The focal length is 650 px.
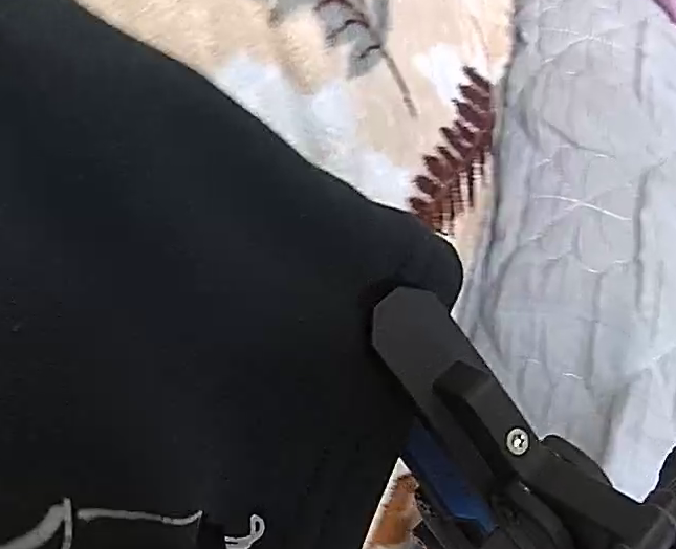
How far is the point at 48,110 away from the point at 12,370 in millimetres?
44

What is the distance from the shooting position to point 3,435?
9.5 cm

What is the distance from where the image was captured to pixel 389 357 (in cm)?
13.5

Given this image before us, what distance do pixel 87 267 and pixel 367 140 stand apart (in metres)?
0.149

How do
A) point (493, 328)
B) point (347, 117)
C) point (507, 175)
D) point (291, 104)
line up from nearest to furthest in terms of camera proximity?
point (291, 104)
point (347, 117)
point (493, 328)
point (507, 175)

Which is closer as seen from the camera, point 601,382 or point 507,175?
point 601,382

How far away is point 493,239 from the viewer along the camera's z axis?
1.198 ft

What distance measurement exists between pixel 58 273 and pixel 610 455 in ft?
0.894

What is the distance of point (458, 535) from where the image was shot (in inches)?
6.78

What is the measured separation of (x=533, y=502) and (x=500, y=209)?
0.266 m

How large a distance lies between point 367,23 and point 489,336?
173 mm

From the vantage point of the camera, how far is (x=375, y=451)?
151mm

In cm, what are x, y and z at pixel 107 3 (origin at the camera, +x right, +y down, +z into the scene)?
(-4.7, -6.2, 12.8)

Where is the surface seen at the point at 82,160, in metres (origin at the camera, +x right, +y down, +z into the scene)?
(-0.043, -0.021, 0.103)

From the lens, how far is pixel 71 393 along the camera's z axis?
0.344 feet

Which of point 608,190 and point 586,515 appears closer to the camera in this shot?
point 586,515

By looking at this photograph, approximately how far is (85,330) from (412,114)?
0.671 feet

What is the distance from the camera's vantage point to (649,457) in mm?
289

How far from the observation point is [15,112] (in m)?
0.093

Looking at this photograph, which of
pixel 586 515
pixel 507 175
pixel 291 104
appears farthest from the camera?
pixel 507 175

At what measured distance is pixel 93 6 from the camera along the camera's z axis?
0.407 feet

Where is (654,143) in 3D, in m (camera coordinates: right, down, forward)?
(0.201, -0.086, 0.364)

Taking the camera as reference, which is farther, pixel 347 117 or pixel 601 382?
pixel 601 382
